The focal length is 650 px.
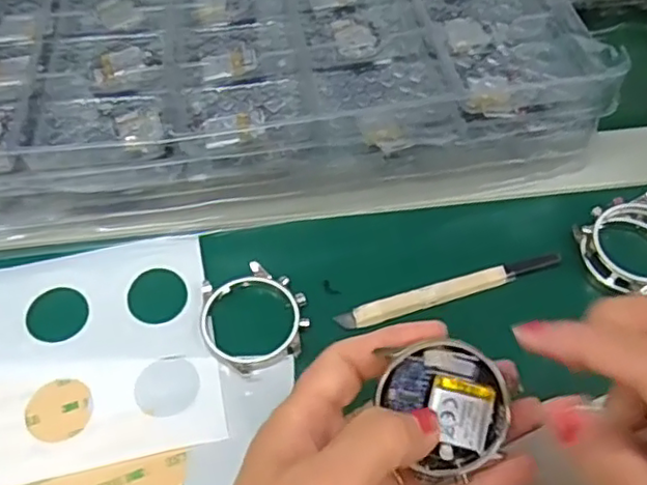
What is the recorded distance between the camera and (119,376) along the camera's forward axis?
0.953 feet

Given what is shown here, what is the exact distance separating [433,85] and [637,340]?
19.6 centimetres

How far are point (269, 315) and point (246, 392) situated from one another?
37 millimetres

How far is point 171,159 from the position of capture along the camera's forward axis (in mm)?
307

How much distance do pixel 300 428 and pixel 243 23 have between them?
27.1 centimetres

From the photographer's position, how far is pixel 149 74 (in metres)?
0.363

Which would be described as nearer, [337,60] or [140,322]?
[140,322]

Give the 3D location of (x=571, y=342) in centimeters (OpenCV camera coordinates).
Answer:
(7.3, 2.9, 19.1)

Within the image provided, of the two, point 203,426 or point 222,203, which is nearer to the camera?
point 203,426

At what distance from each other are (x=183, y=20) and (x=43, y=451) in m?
0.261

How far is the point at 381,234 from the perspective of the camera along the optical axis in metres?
0.349

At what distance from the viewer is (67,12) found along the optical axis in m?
0.400

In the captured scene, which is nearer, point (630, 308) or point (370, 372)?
point (630, 308)

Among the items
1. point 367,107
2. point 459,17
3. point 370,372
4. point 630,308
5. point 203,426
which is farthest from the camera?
point 459,17

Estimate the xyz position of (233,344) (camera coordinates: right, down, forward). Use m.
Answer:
(-0.041, 0.047, 0.297)

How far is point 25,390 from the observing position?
28.6cm

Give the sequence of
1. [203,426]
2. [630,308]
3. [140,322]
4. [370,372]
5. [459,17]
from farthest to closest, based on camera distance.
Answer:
[459,17]
[140,322]
[203,426]
[370,372]
[630,308]

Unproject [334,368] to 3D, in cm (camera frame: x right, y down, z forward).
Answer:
(0.4, 4.4, 22.7)

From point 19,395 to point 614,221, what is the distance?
29.5cm

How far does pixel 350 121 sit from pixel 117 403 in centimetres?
17.7

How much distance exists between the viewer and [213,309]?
0.306m

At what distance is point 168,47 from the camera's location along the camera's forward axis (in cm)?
38.0

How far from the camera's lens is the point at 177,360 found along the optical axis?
0.295 metres
